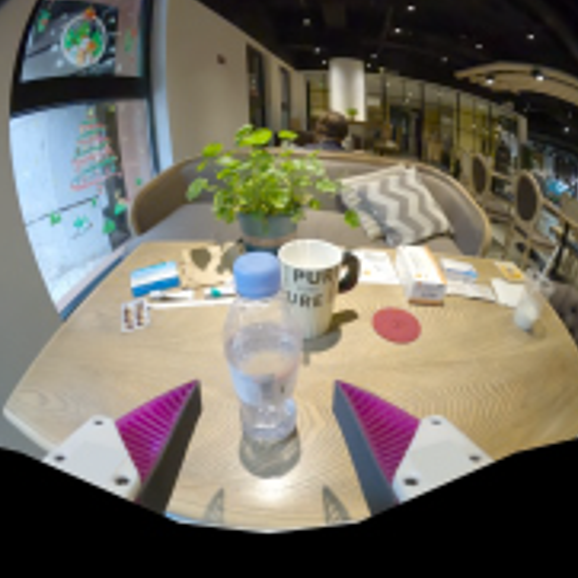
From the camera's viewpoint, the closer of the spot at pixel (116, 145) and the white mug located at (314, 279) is the white mug located at (314, 279).
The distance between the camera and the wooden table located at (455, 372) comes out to 359 mm.
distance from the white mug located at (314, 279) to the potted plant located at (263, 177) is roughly 291 mm
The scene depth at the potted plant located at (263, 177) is 537 mm.
